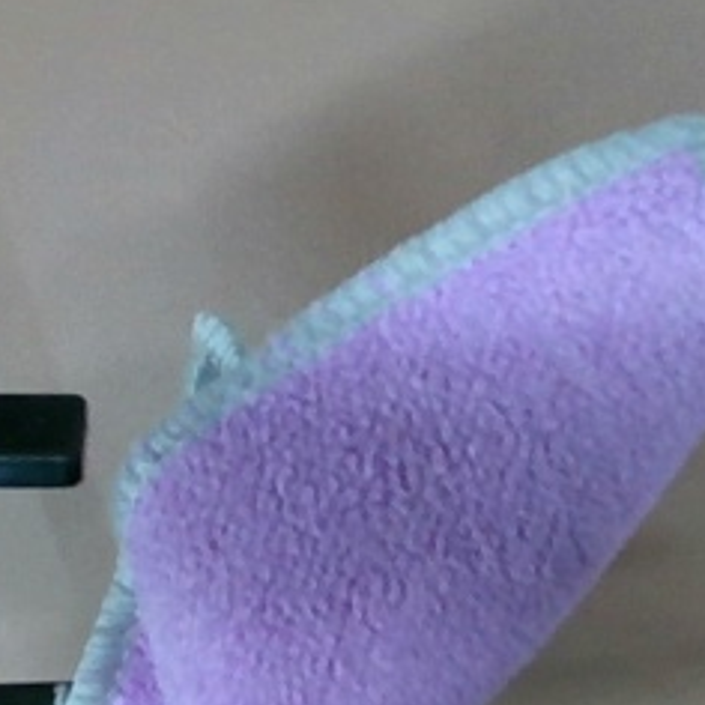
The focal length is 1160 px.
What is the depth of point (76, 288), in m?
0.50
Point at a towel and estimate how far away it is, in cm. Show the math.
Pixel: (377, 500)
Opposite edges: (169, 418), (533, 653)
Apparent span = sqrt((533 - 169)^2 + (653 - 418)^2) = 433 px
Physical span: about 5.1 cm
Depth = focal length * physical span / apparent span = 1160 * 5.1 / 433 = 13.7 cm
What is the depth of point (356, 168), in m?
0.42
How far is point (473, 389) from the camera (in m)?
0.13
